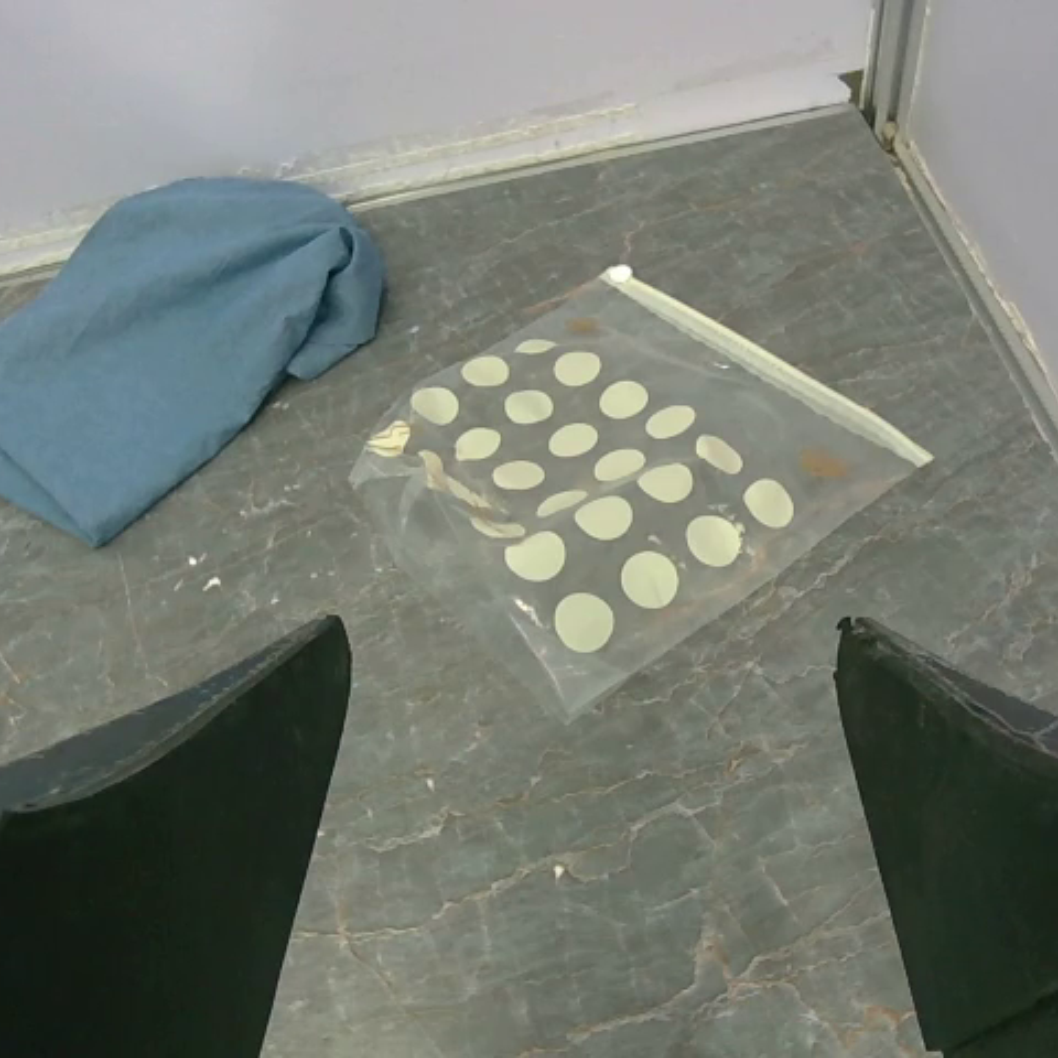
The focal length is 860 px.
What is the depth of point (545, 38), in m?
0.67
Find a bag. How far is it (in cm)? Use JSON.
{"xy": [589, 662], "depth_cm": 44.9}
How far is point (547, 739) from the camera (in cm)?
43.1
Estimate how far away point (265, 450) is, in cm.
57.0
